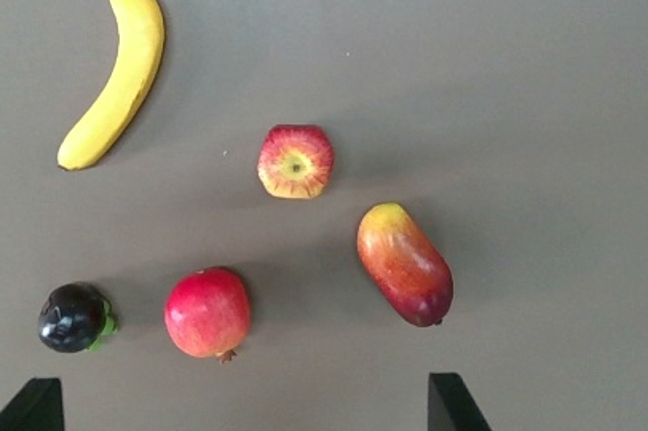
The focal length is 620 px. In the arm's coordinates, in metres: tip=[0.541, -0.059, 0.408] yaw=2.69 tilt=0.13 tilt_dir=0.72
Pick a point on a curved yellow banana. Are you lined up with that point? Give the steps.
Curved yellow banana: pixel (101, 125)
Going straight down, the gripper lands at: (297, 142)
Gap right in the image: about -0.171 m
Gap up in the image: about 0.014 m
Image right, in the arm's axes = (cos(yaw), sin(yaw)) = (cos(2.69), sin(2.69)) = (-0.900, 0.436)
Image up, in the arm's axes = (-sin(yaw), cos(yaw)) = (-0.436, -0.900)
Move = gap right * image right + gap up * image up = -0.171 * (-0.900, 0.436) + 0.014 * (-0.436, -0.900) = (0.148, -0.087) m
New position = tip + move = (0.541, -0.059) + (0.148, -0.087) = (0.689, -0.146) m
Distance to move = sqrt(0.148^2 + (-0.087)^2) = 0.172 m
Lined up (within 0.02 m)? 0.172 >= 0.02, so no
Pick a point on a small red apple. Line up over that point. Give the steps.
Small red apple: pixel (296, 157)
Going straight down, the gripper lands at: (297, 142)
Gap right in the image: about -0.001 m
Gap up in the image: about -0.013 m
Image right, in the arm's axes = (cos(yaw), sin(yaw)) = (cos(2.69), sin(2.69)) = (-0.900, 0.436)
Image up, in the arm's axes = (-sin(yaw), cos(yaw)) = (-0.436, -0.900)
Move = gap right * image right + gap up * image up = -0.001 * (-0.900, 0.436) + (-0.013) * (-0.436, -0.900) = (0.007, 0.011) m
New position = tip + move = (0.541, -0.059) + (0.007, 0.011) = (0.548, -0.048) m
Distance to move = sqrt(0.007^2 + 0.011^2) = 0.013 m
Lined up already (within 0.02 m)? 0.013 < 0.02, so yes
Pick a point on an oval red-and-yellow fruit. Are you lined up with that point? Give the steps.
Oval red-and-yellow fruit: pixel (399, 256)
Going straight down, the gripper lands at: (297, 142)
Gap right in the image: about 0.087 m
Gap up in the image: about -0.104 m
Image right, in the arm's axes = (cos(yaw), sin(yaw)) = (cos(2.69), sin(2.69)) = (-0.900, 0.436)
Image up, in the arm's axes = (-sin(yaw), cos(yaw)) = (-0.436, -0.900)
Move = gap right * image right + gap up * image up = 0.087 * (-0.900, 0.436) + (-0.104) * (-0.436, -0.900) = (-0.033, 0.132) m
New position = tip + move = (0.541, -0.059) + (-0.033, 0.132) = (0.508, 0.073) m
Distance to move = sqrt((-0.033)^2 + 0.132^2) = 0.136 m
Lined up (within 0.02 m)? 0.136 >= 0.02, so no
